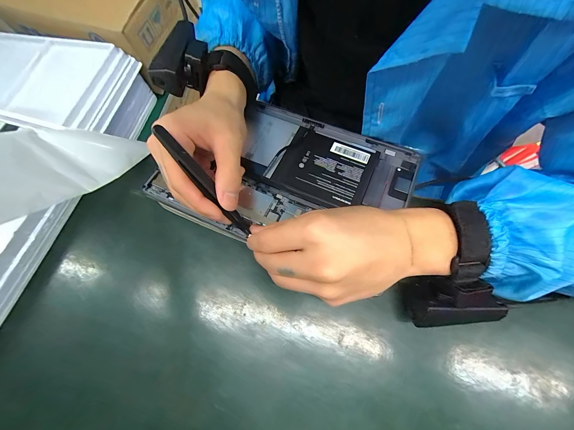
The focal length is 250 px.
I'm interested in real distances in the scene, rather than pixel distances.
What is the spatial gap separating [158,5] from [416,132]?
626 millimetres

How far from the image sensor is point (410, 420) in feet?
0.705

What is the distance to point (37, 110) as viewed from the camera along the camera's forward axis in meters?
0.513

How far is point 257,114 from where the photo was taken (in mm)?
308

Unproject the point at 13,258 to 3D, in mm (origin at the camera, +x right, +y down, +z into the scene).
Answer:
(-269, 43, 247)

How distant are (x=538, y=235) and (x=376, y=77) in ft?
0.559

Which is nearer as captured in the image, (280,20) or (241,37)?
(280,20)

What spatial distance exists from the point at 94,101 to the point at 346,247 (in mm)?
553

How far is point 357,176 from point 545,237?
0.152m

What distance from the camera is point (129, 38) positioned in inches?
20.06

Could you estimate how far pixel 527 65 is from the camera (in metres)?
0.160

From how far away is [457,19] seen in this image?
153mm

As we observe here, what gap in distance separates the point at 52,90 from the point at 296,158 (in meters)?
0.614

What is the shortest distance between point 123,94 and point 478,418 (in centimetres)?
72.2

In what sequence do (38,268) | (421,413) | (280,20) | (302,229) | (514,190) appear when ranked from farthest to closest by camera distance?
(38,268) → (280,20) → (421,413) → (514,190) → (302,229)

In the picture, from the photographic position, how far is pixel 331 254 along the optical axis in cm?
16.1

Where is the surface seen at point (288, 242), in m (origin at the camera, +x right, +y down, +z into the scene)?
(0.001, 0.019, 0.176)

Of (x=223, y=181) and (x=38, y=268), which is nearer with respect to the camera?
(x=223, y=181)

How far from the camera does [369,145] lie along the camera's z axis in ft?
0.947

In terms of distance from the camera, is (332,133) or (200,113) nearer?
(200,113)

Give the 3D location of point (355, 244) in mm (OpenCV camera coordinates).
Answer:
(46, 20, 169)

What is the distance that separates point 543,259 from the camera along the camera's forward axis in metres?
0.175

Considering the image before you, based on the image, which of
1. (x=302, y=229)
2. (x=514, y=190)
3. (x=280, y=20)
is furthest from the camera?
(x=280, y=20)
